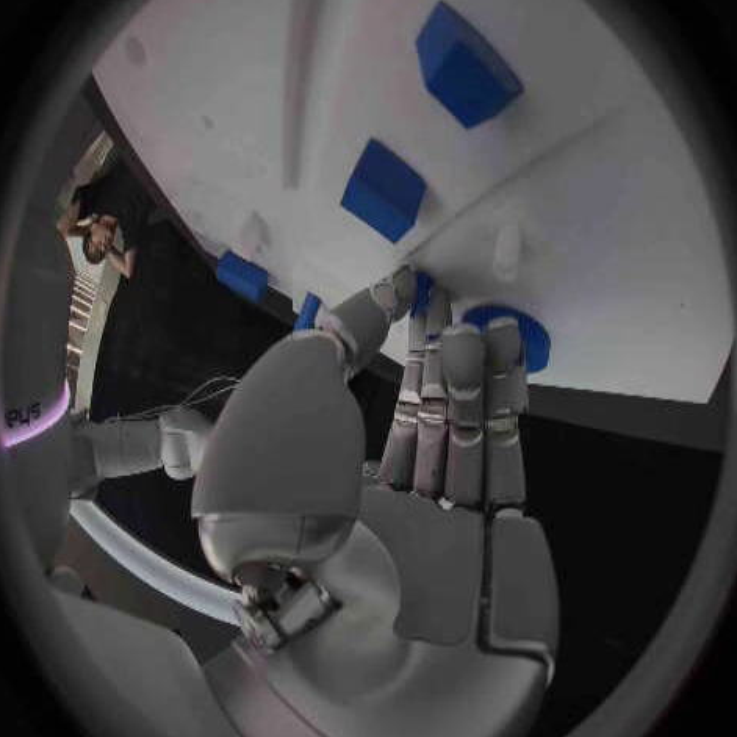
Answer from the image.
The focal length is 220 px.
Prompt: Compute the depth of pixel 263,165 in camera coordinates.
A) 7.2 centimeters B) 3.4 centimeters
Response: A

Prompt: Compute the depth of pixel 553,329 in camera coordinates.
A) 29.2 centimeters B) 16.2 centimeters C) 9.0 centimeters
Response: C

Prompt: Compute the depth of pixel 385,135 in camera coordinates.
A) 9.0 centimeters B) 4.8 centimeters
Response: B

